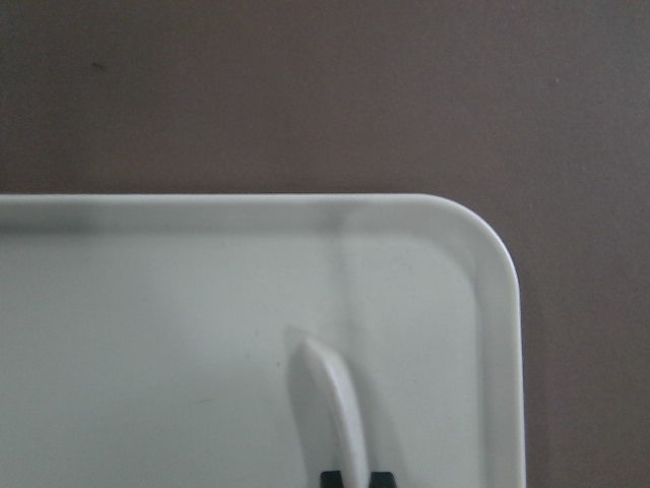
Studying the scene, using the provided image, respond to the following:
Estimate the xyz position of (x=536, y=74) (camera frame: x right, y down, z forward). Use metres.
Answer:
(0.077, -0.063, 0.173)

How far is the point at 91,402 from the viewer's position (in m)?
0.154

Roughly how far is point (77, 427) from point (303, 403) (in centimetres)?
7.3

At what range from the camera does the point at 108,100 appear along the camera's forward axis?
164 millimetres

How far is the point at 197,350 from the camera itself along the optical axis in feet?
0.515

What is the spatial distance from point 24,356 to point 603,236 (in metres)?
0.203

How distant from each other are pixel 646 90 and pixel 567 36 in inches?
1.42

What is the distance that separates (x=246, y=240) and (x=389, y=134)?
0.207 ft

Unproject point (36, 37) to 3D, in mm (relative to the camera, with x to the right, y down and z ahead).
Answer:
(-101, -73, 164)

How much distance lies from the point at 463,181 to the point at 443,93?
0.108ft

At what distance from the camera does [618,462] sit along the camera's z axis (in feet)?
0.538

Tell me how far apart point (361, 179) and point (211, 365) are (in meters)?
0.081

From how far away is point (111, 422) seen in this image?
0.154 meters

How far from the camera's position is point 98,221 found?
0.509 feet

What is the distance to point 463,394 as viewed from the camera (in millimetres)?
160

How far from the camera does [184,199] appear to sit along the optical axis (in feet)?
0.507

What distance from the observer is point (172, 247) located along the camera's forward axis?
0.159 meters

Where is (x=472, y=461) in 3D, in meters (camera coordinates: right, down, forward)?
(0.049, 0.072, 0.159)
